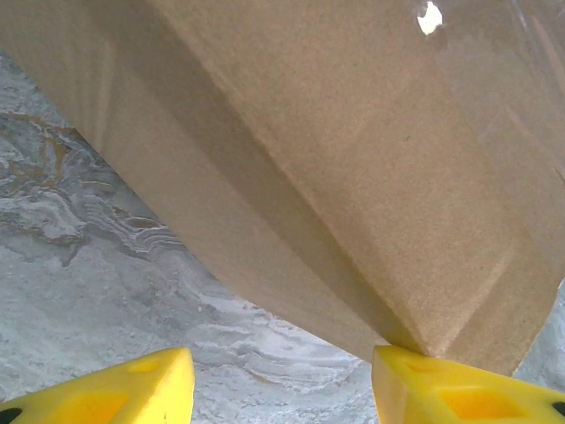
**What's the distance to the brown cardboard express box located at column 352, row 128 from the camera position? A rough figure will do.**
~77 mm

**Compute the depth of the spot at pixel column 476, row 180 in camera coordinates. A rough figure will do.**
~91 mm

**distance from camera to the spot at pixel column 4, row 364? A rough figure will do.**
~177 mm

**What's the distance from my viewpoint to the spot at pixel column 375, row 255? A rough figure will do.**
~77 mm

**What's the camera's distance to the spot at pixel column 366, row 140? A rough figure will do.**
~78 mm

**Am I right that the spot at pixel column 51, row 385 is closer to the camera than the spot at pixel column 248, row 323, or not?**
Yes

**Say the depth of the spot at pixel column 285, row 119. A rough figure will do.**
~70 mm

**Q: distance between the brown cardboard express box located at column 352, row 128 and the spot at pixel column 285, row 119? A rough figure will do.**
~14 mm

